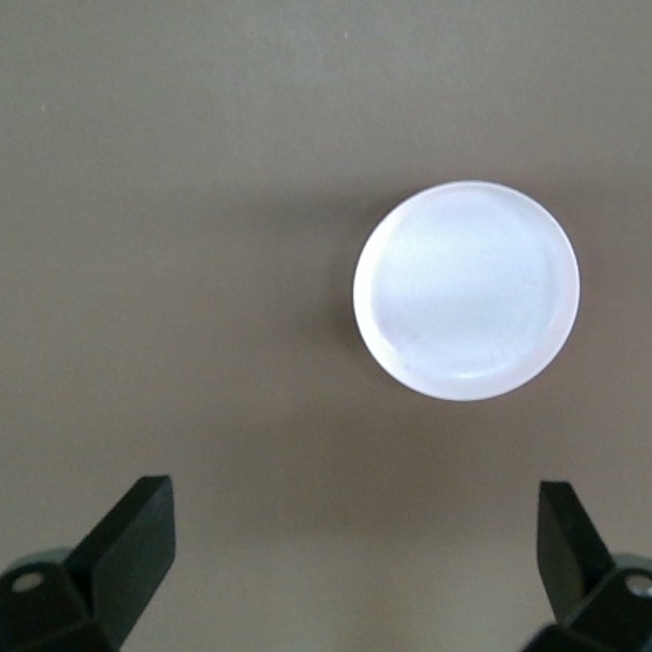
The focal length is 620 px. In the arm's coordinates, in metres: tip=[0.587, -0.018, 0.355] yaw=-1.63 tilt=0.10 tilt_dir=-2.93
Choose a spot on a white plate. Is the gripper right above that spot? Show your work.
White plate: pixel (468, 278)
Where the gripper would land: (372, 253)
Offset right in the image: about 0.079 m
Offset up in the image: about -0.024 m
Image right, in the arm's axes = (cos(yaw), sin(yaw)) = (cos(-1.63), sin(-1.63)) = (-0.059, -0.998)
Image up, in the arm's axes = (-sin(yaw), cos(yaw)) = (0.998, -0.059)
Move = offset right * image right + offset up * image up = 0.079 * (-0.059, -0.998) + (-0.024) * (0.998, -0.059) = (-0.029, -0.077) m
New position = tip + move = (0.587, -0.018) + (-0.029, -0.077) = (0.558, -0.095) m
Distance to move = sqrt((-0.029)^2 + (-0.077)^2) = 0.082 m
Lined up (within 0.02 m)? 0.082 >= 0.02, so no
